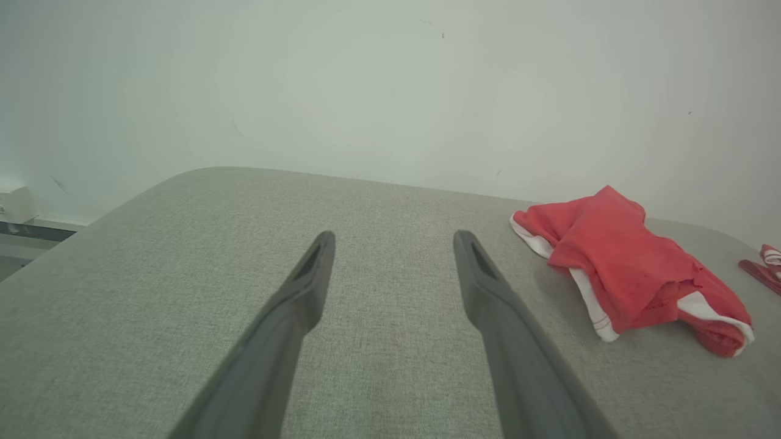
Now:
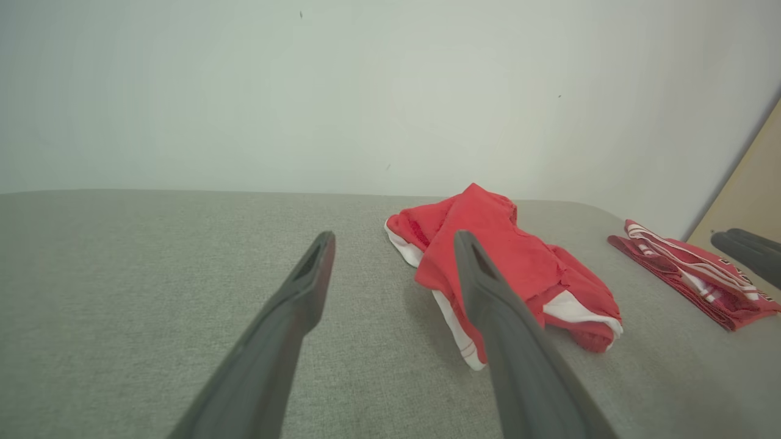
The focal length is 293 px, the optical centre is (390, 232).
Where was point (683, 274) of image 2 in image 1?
out of view
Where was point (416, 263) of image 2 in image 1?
[543, 252]
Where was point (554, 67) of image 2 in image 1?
[689, 81]
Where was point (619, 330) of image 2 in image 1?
[750, 337]
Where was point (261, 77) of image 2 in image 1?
[401, 87]
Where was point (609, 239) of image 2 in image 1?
[740, 263]
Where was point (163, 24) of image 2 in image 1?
[333, 42]
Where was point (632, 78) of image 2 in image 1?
[780, 97]
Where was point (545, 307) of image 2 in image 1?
[679, 302]
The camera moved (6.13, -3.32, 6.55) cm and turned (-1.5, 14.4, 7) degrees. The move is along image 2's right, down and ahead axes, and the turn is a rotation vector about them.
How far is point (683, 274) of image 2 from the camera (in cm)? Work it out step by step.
In image 1: out of view, so can't triangulate
Estimated depth ≈ 36.0 cm
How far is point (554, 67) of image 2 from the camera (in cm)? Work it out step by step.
In image 1: (689, 81)
Lens distortion: too large to triangulate
Estimated depth ≈ 61.7 cm
